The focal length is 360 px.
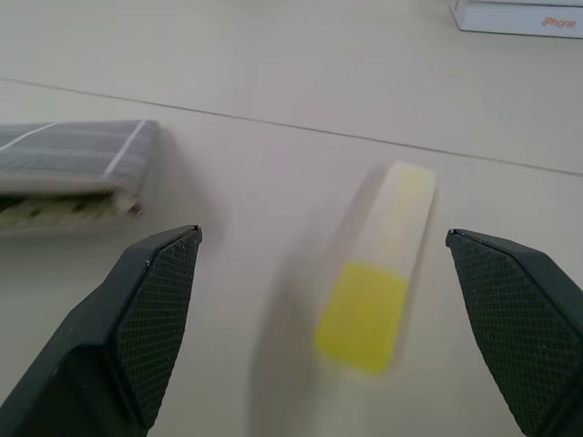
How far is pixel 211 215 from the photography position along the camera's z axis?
17.6cm

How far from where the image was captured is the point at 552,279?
0.067m

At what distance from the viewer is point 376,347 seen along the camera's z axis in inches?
5.03

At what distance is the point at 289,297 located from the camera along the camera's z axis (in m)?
0.141

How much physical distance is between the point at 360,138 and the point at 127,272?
193 millimetres

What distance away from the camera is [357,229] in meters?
0.169

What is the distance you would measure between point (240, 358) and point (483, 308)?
0.079 meters

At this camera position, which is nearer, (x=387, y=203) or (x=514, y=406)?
(x=514, y=406)

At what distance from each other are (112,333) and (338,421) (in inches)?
3.28

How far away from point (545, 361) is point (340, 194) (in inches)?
5.25

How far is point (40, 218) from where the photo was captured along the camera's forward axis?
0.140 meters

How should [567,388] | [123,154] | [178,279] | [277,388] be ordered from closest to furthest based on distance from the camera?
[567,388]
[178,279]
[277,388]
[123,154]

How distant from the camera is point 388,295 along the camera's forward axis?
5.57 inches

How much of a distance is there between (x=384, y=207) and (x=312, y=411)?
10.4 cm

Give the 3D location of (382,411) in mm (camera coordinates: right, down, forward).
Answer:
(30, 61, 113)

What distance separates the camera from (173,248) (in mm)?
81

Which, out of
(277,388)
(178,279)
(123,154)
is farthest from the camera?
(123,154)

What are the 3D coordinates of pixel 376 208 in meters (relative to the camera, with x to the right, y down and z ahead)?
(0.045, -0.004, 0.180)

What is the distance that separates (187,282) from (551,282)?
0.078m

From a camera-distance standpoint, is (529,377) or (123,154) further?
(123,154)

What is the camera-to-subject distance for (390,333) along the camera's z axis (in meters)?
0.131

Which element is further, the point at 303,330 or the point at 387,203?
the point at 387,203

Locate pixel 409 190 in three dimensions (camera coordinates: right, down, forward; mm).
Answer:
(65, -14, 191)
